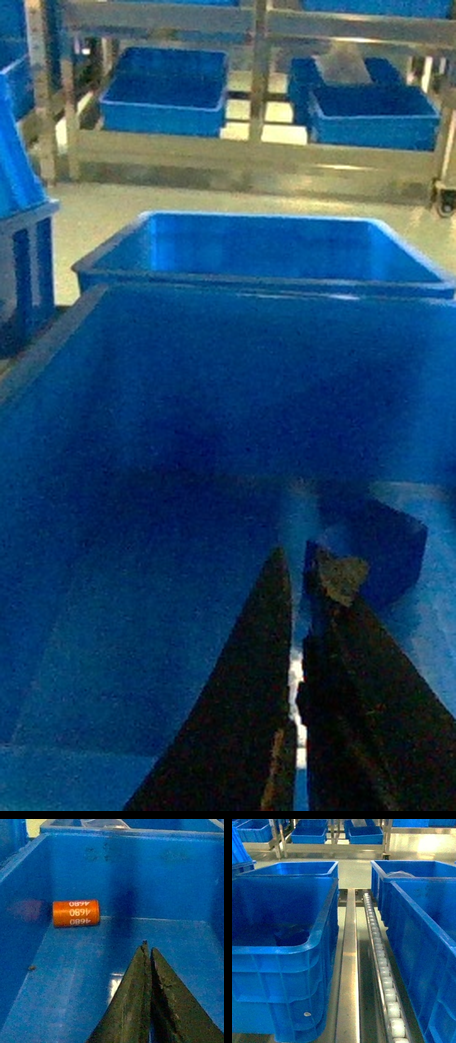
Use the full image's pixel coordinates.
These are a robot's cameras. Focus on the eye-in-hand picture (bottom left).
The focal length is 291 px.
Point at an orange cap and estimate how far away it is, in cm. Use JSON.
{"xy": [76, 912], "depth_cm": 49.6}
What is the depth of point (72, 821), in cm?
73.0
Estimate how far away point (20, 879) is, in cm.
35.7
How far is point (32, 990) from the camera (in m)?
0.38
